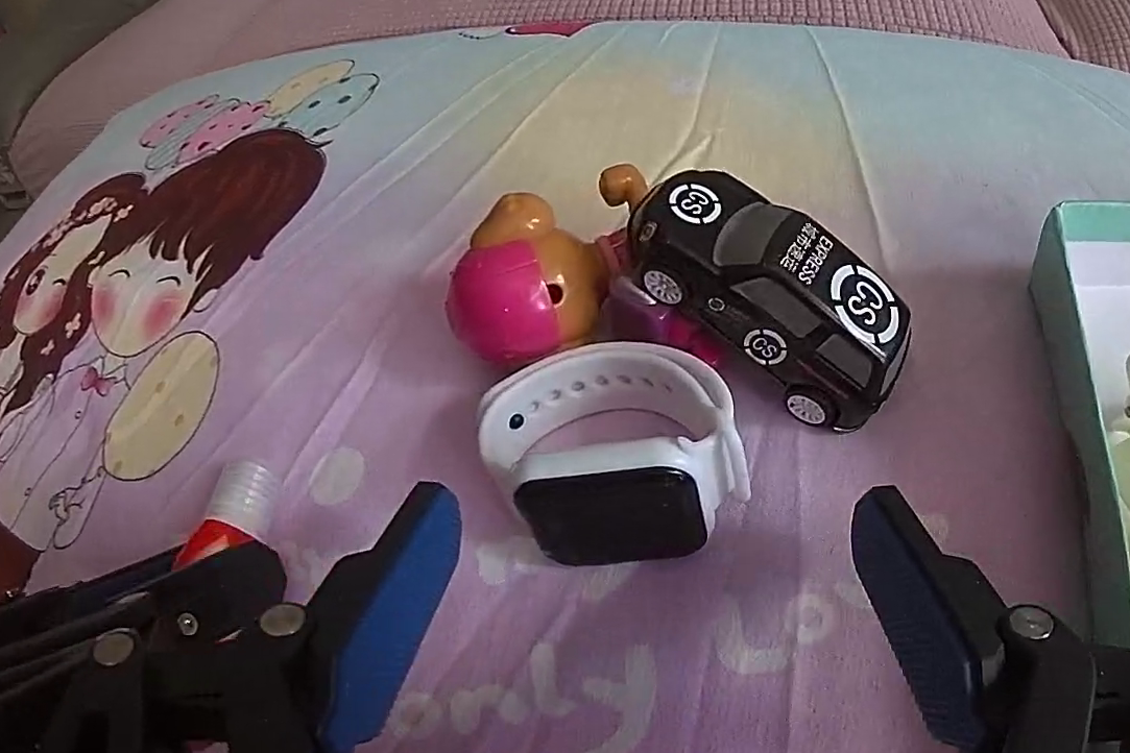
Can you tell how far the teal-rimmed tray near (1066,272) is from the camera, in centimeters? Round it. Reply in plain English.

The z-distance from the camera to the teal-rimmed tray near (1066,272) is 13 cm.

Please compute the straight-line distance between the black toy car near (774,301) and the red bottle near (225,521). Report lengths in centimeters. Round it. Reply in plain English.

The distance separating the black toy car near (774,301) and the red bottle near (225,521) is roughly 15 cm.

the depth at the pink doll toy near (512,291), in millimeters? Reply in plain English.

In camera coordinates, the pink doll toy near (512,291) has a depth of 147 mm.

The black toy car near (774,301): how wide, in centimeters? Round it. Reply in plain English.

The width across the black toy car near (774,301) works out to 3 cm.

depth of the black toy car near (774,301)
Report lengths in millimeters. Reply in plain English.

The z-distance from the camera to the black toy car near (774,301) is 132 mm.

